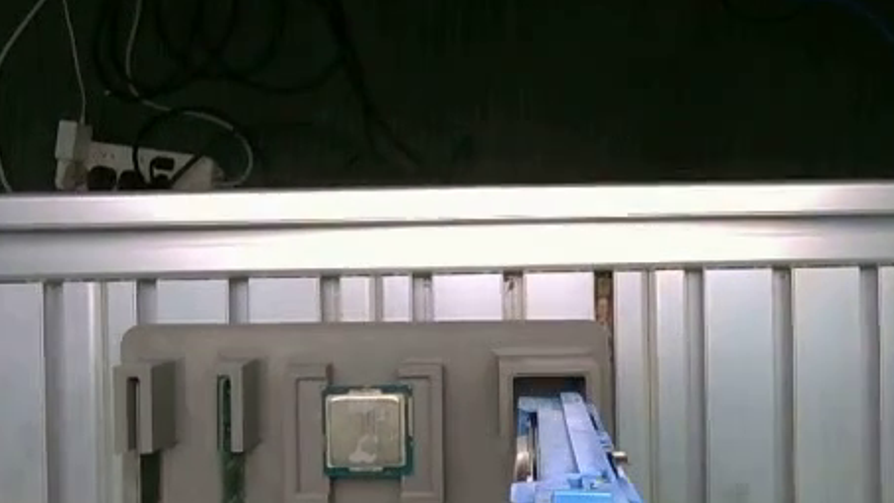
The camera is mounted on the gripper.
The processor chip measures 36 mm across.
